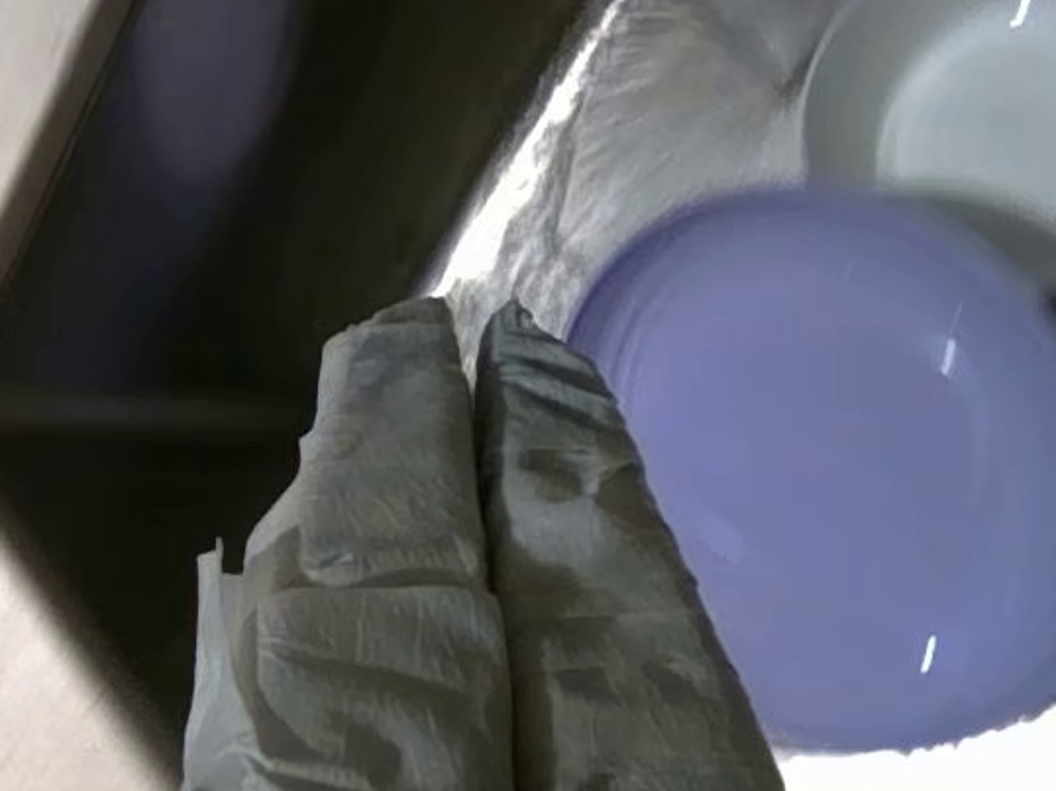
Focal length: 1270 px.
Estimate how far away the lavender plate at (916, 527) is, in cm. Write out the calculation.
Actual size ≈ 17.8 cm
Opposite edges: (749, 193), (1011, 718)
Size in the image = √((1011 − 749)² + (718 − 193)²) = 587 px
Depth = focal length × actual size ÷ size in the image = 1270 × 17.8 ÷ 587 = 38.5 cm
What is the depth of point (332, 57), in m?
0.467
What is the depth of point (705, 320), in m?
0.430
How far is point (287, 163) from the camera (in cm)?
48.1
